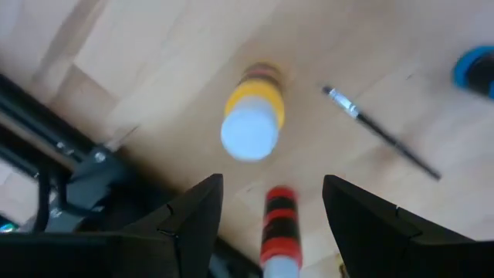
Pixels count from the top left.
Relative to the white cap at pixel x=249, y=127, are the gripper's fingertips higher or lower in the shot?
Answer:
lower
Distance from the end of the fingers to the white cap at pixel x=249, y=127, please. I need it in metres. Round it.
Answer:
0.03
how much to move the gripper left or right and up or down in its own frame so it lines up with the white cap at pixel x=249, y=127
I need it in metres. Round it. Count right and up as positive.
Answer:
[-0.01, 0.02]
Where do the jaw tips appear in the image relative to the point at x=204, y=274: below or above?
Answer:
above
